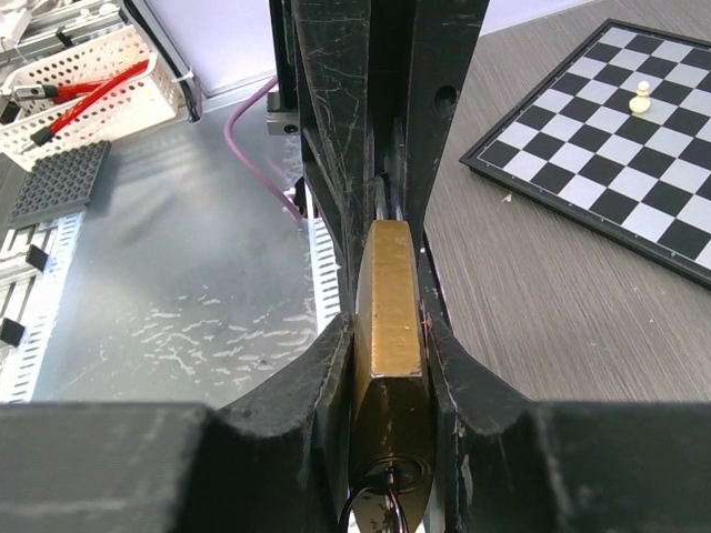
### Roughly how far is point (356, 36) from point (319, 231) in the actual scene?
roughly 43.8 cm

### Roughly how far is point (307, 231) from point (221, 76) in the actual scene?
roughly 37.9 cm

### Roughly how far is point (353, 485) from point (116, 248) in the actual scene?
roughly 64.3 cm

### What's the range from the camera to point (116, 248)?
Depth: 66.1 cm.

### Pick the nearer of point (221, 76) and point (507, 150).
Point (507, 150) is closest.

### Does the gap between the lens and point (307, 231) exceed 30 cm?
yes

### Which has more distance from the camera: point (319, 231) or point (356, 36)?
Probably point (319, 231).

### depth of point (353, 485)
The camera is 10.5 cm from point (353, 485).

